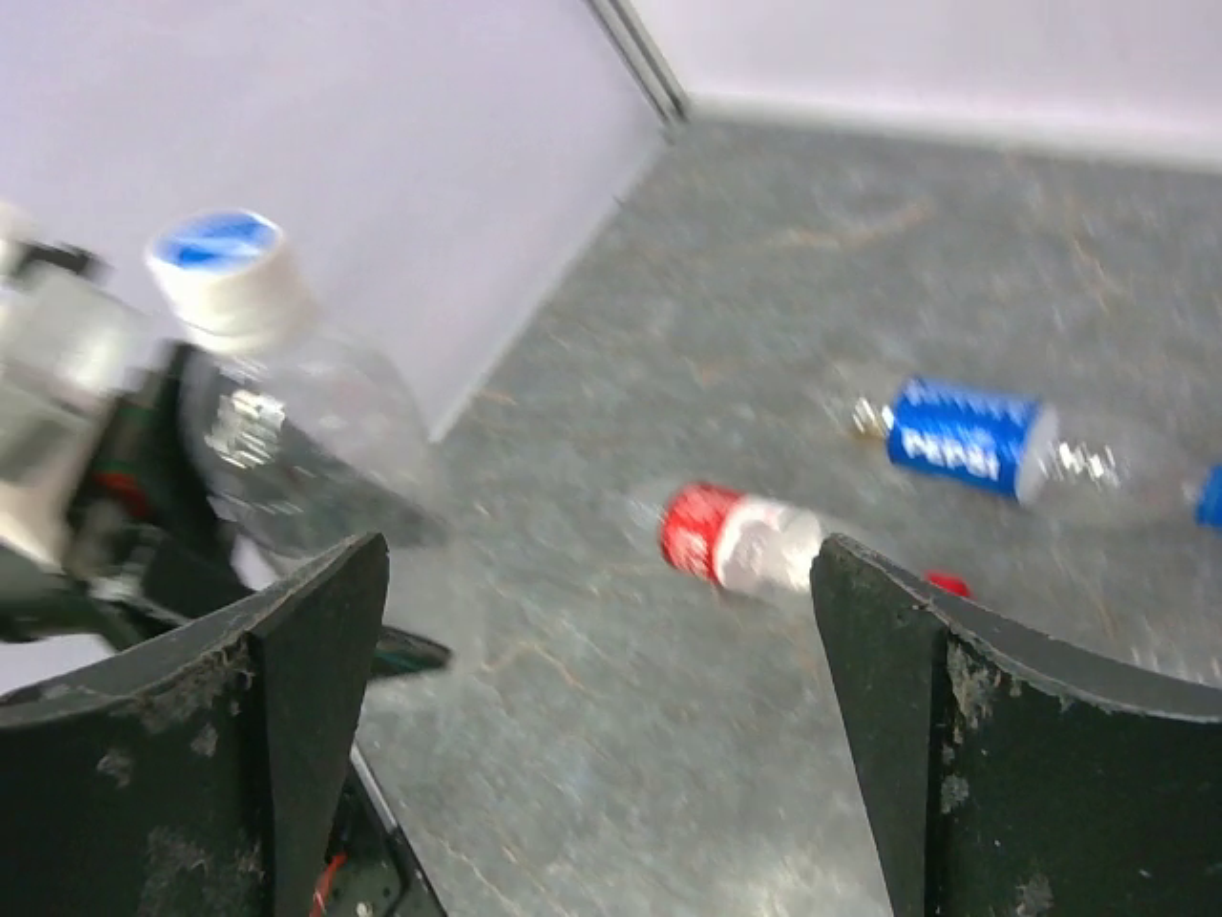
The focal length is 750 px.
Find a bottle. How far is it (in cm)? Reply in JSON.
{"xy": [1083, 467], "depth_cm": 38.6}
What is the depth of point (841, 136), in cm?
66.7
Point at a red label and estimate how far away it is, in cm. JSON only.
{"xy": [697, 511], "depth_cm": 48.8}
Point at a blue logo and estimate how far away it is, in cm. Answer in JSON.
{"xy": [222, 239], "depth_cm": 18.2}
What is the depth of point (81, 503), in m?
0.21
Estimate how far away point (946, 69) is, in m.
0.58
